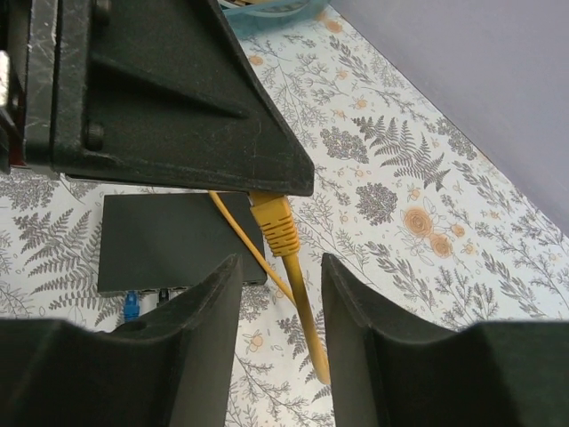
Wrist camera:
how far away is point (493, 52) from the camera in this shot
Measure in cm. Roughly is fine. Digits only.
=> 46
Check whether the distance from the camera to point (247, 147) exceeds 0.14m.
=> Nope
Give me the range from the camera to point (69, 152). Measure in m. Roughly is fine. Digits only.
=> 0.07
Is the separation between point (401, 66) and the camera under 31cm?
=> Nope
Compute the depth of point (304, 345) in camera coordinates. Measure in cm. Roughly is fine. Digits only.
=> 36
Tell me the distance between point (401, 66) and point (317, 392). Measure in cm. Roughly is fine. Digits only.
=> 50
